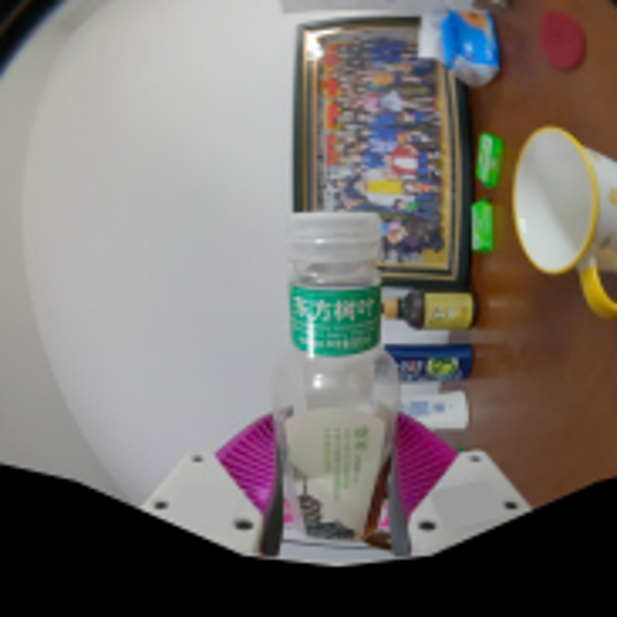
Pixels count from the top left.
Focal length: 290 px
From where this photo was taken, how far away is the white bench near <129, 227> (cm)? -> 70.6 cm
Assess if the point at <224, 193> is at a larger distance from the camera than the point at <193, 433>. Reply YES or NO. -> NO
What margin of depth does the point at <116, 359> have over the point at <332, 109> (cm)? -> 37.9 cm
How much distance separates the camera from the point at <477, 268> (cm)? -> 45.8 cm
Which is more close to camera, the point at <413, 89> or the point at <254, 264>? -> the point at <413, 89>
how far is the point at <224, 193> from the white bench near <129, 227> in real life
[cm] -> 32.7 cm
